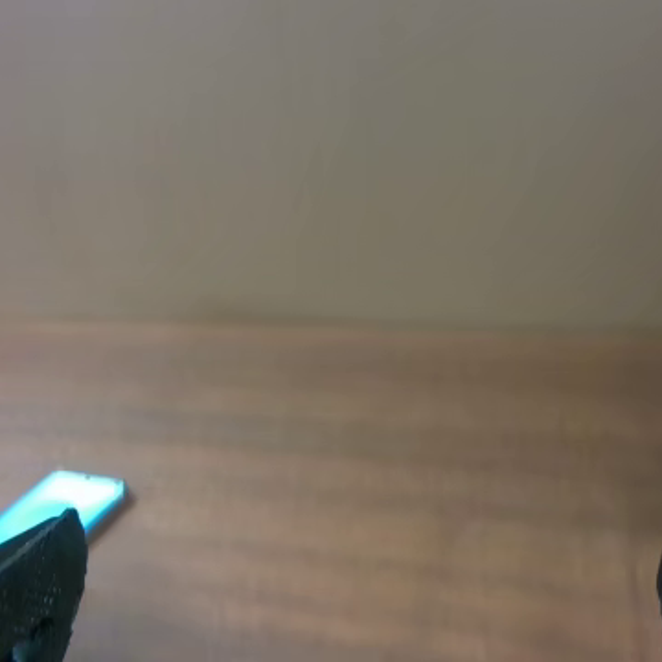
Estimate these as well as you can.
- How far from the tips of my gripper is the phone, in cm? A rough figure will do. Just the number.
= 37
